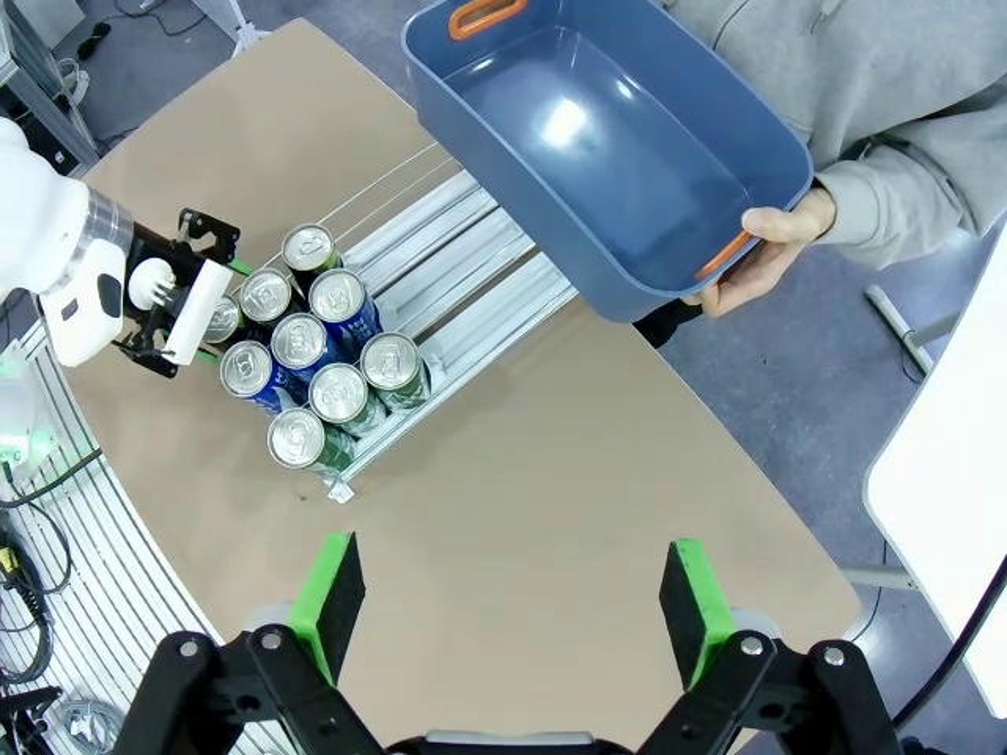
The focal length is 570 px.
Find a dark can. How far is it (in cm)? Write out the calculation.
Position in the image: (340, 299)
Edges: (326, 326), (367, 294)
Size in the image = √((367 - 326)² + (326 - 294)²) = 52 px
Real size ≈ 4.6 cm
Depth = focal length · real size / size in the image = 570 · 4.6 / 52 = 50.4 cm
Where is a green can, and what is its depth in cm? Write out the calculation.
Position in the image: (302, 441)
Edges: (294, 468), (324, 423)
Size in the image = √((324 - 294)² + (468 - 423)²) = 54 px
Real size ≈ 4.6 cm
Depth = focal length · real size / size in the image = 570 · 4.6 / 54 = 48.6 cm
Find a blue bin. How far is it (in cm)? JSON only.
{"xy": [606, 129], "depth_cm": 44.9}
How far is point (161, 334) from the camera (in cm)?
35.8
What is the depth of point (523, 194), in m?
0.387
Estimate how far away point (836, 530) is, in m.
1.507
